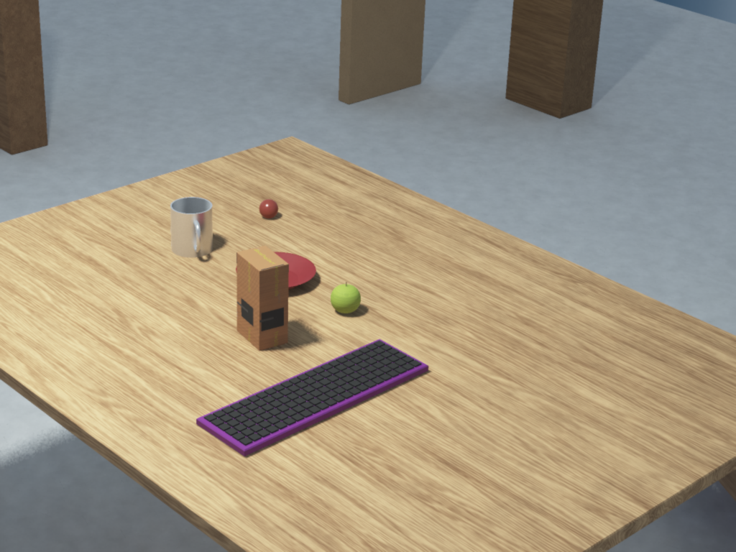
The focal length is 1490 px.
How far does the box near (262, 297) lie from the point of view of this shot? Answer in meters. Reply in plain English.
The range from the camera to the box near (262, 297) is 2.7 m.
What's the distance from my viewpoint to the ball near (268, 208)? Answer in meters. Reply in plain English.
The ball near (268, 208) appears at a camera distance of 3.3 m.
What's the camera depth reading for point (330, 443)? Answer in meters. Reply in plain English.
From where the picture was taken, point (330, 443) is about 2.5 m away.
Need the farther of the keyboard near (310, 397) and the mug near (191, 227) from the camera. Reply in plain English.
Of the keyboard near (310, 397) and the mug near (191, 227), the one farther from the camera is the mug.
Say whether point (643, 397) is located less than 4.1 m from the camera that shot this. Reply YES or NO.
YES
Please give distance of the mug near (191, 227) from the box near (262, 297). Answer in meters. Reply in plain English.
In the real scene, the mug near (191, 227) and the box near (262, 297) are separated by 0.4 m, point to point.
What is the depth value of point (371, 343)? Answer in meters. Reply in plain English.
The camera is separated from point (371, 343) by 2.8 m.
